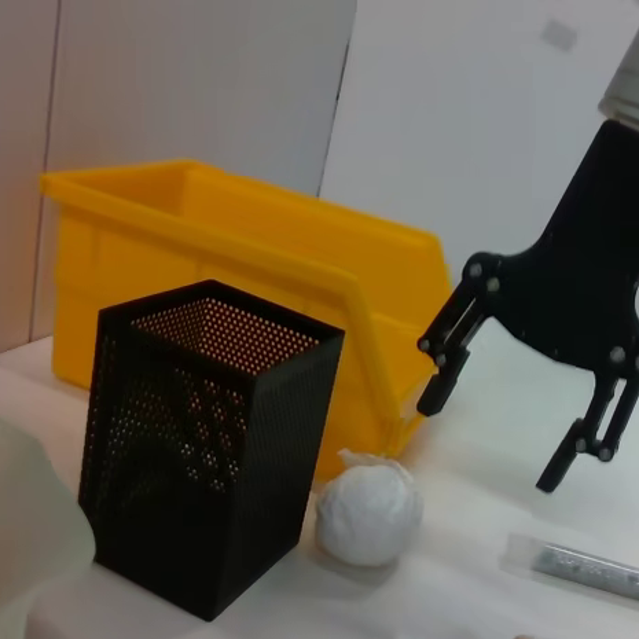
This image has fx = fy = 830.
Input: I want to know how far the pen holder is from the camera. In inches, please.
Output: 12.3 in
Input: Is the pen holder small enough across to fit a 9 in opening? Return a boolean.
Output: true
